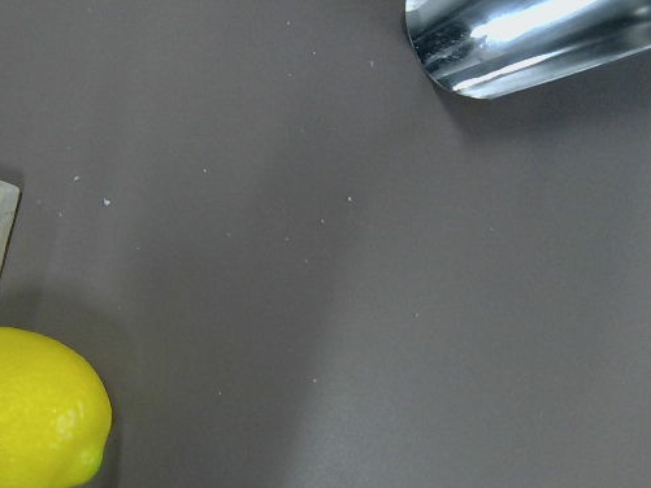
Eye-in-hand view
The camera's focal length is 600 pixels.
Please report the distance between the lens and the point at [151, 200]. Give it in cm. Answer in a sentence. The camera is separated from the point at [151, 200] by 28.8 cm.
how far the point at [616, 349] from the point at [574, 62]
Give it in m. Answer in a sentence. In the real scene, the point at [616, 349] and the point at [574, 62] are separated by 0.126 m, point to point.
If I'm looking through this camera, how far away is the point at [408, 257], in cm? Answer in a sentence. The point at [408, 257] lies at roughly 27.9 cm from the camera.
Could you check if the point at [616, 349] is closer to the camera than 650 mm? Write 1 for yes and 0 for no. 1
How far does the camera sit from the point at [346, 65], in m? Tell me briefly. The point at [346, 65] is at a depth of 0.276 m.
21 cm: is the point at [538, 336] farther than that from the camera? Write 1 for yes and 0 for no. 1
